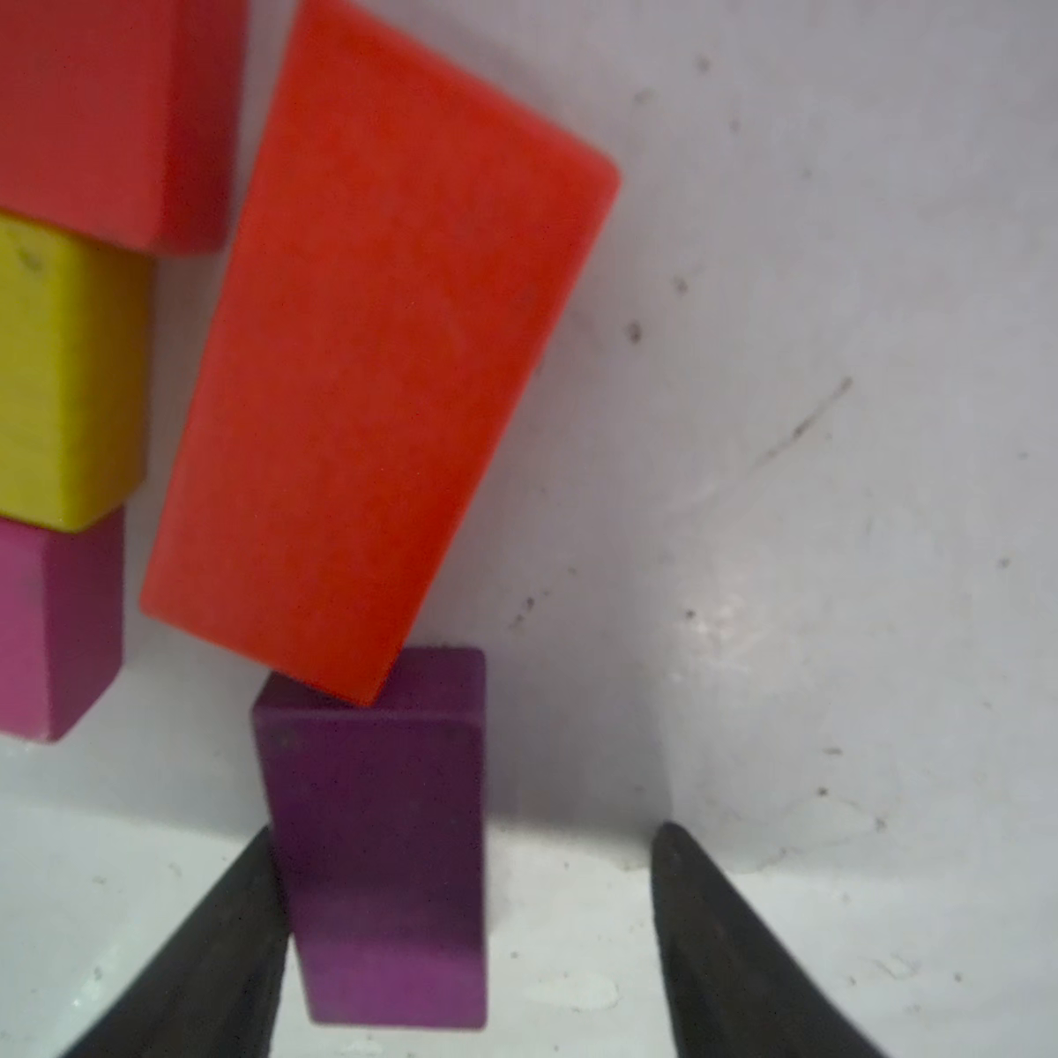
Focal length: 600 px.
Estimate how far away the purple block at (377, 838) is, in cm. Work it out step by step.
True size ≈ 2.8 cm
Edge pixels: (272, 839), (484, 838)
Size in the image = √((484 - 272)² + (839 - 838)²) = 212 px
Distance = focal length · true size / size in the image = 600 · 2.8 / 212 = 7.9 cm
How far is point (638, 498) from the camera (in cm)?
7.4
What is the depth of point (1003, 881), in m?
0.097
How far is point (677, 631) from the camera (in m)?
0.081
